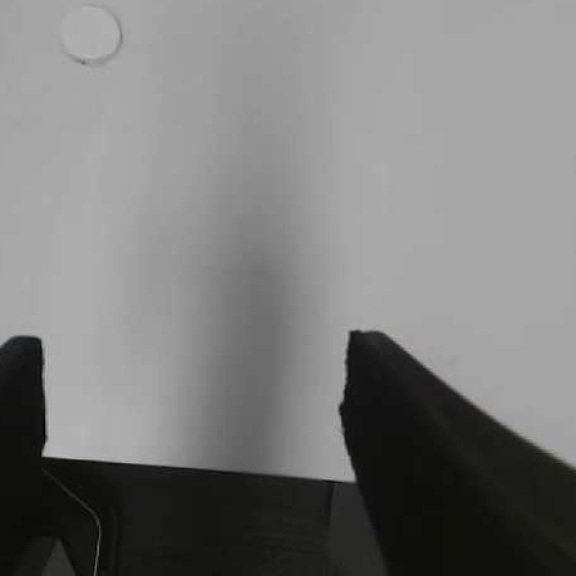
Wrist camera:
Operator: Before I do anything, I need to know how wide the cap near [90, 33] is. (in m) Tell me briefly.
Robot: A grasp on the cap near [90, 33] requires a jaw opening of about 0.040 metres.
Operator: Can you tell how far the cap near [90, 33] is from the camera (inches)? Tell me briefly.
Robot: In this image, the depth of the cap near [90, 33] is roughly 16.0 inches.
